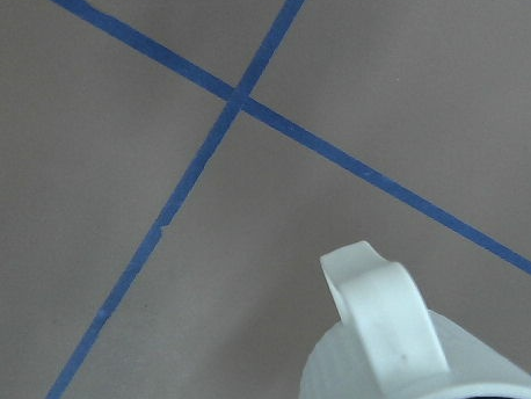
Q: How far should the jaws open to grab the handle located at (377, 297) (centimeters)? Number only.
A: 2
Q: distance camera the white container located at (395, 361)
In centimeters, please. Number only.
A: 14
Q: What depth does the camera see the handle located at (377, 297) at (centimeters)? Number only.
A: 15
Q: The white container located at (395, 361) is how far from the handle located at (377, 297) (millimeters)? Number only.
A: 18
